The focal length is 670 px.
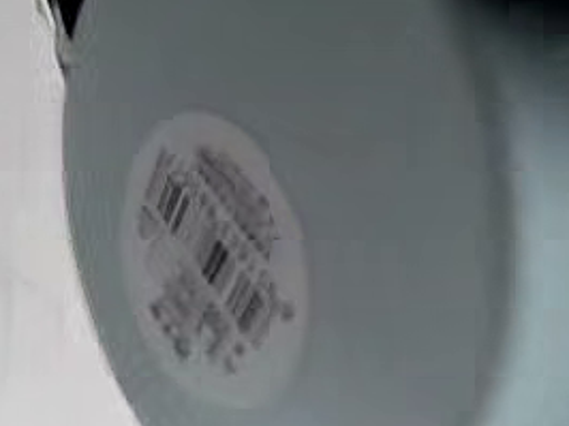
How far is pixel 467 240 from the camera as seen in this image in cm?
5.7

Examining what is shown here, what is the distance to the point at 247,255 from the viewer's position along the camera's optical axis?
7.5 cm

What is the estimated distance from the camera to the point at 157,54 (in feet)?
0.265

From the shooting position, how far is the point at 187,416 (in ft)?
0.284

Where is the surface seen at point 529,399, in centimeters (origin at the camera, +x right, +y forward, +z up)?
(2.3, 6.1, -1.7)

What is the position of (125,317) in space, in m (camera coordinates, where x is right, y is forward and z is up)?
(-0.023, 0.094, -0.015)

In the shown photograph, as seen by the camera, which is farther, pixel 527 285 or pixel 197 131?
pixel 197 131

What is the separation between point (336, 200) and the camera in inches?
2.57

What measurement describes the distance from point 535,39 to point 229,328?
4.5 centimetres

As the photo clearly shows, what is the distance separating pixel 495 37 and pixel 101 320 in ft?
0.231

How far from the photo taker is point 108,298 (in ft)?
0.317

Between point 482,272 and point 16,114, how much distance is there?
0.624 metres

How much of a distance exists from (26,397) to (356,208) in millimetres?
612

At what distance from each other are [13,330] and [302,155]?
59.6cm

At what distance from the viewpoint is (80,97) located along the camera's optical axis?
0.309 ft

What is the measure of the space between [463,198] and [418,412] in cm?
2.1

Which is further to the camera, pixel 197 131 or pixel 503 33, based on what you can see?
pixel 197 131

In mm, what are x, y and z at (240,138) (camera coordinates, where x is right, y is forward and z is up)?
(-5, 74, 8)

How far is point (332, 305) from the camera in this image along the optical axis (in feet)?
0.223

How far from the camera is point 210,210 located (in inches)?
3.10
